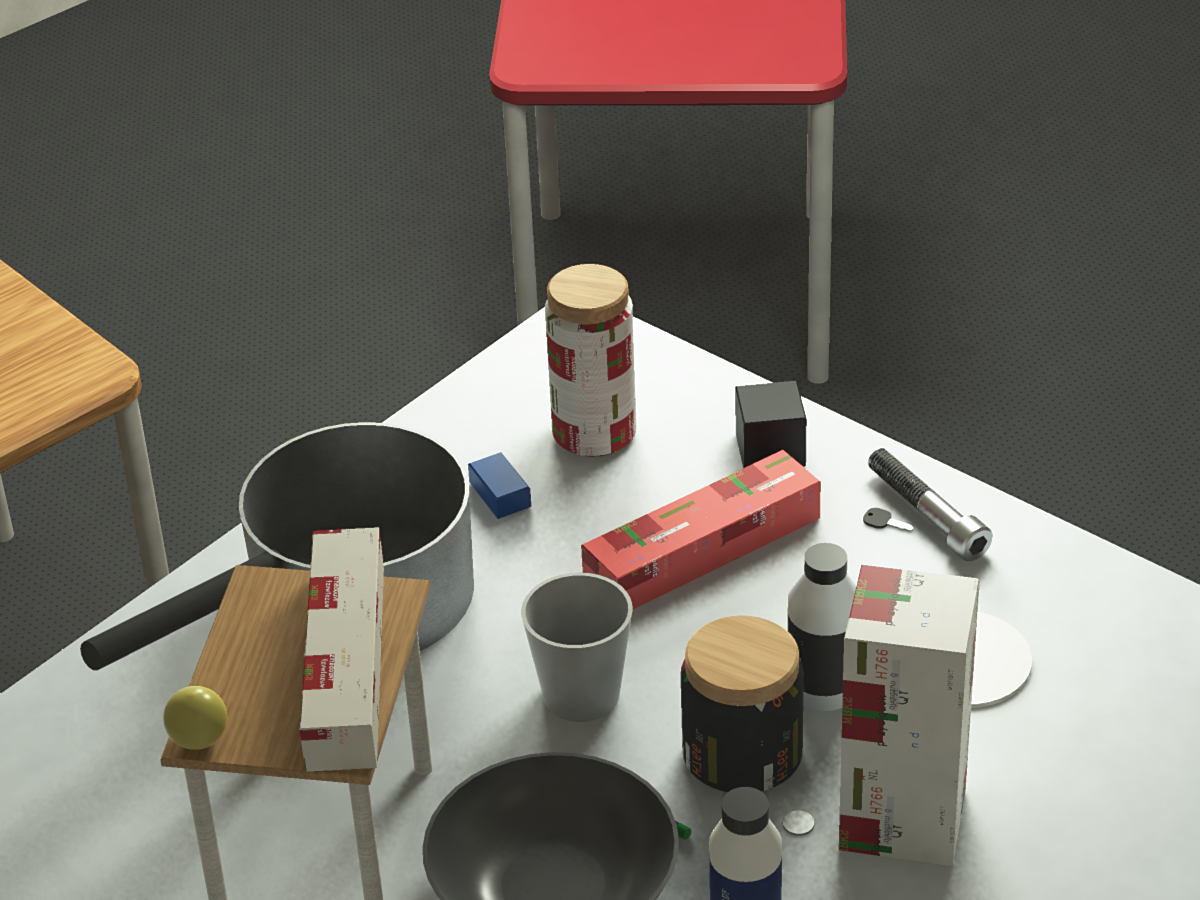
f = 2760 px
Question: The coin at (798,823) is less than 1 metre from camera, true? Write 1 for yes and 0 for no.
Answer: 0

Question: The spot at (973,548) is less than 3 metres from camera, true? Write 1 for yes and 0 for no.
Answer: 1

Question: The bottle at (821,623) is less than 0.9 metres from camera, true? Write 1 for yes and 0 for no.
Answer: 0

